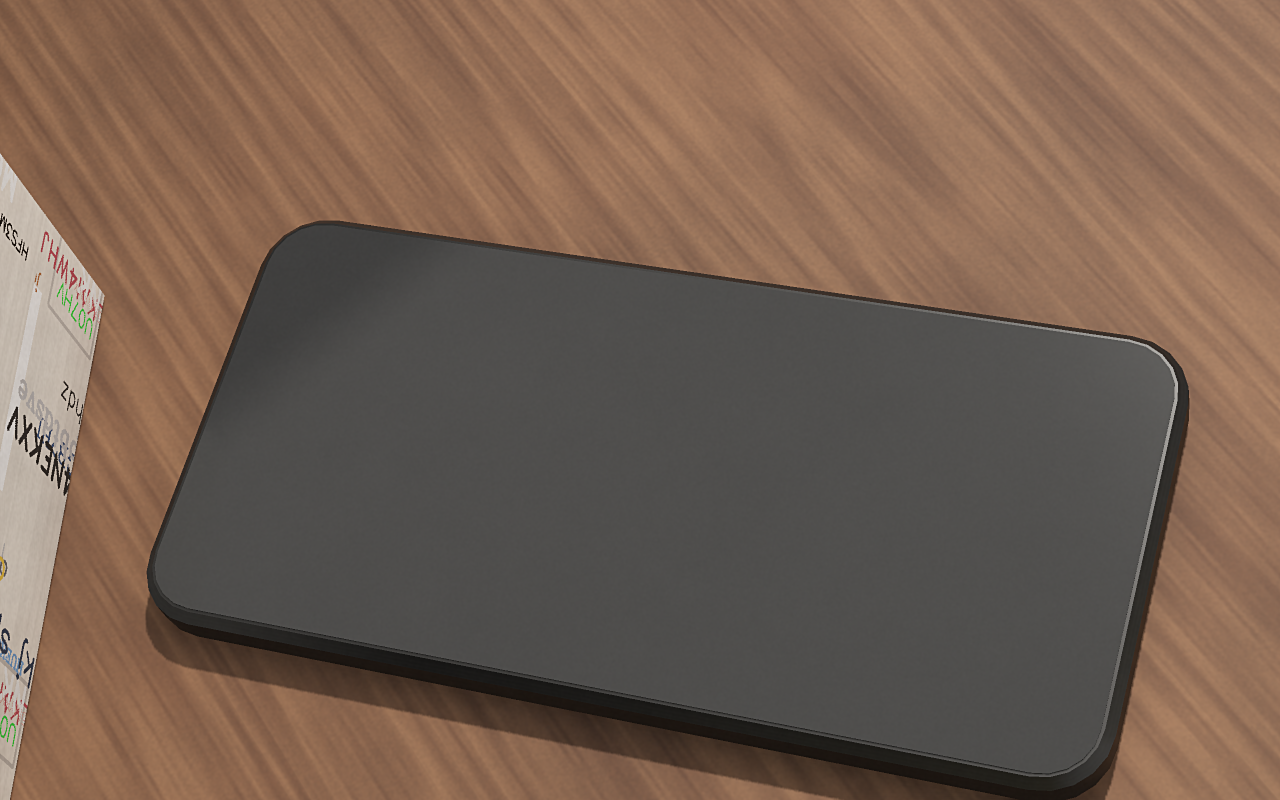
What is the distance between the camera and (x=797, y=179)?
0.459m

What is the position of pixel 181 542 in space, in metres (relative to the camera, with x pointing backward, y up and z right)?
(-0.441, -0.023, -0.073)

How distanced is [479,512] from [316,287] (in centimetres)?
5.3

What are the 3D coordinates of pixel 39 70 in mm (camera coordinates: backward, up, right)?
(-503, 60, -109)

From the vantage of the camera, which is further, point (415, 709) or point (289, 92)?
point (289, 92)

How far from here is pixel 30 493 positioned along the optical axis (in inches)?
17.50

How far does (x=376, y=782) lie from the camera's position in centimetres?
42.3

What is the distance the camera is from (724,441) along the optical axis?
0.430 meters

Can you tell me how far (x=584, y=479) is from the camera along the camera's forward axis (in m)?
0.431

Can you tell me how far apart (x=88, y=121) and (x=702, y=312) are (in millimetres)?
127

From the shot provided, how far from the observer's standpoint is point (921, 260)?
1.468 feet

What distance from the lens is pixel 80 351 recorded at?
465mm

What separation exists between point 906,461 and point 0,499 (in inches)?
5.56

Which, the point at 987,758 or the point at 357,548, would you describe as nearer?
the point at 987,758

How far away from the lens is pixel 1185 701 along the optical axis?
404 millimetres

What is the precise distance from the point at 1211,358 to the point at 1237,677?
53 mm

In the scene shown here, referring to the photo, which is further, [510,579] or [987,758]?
[510,579]
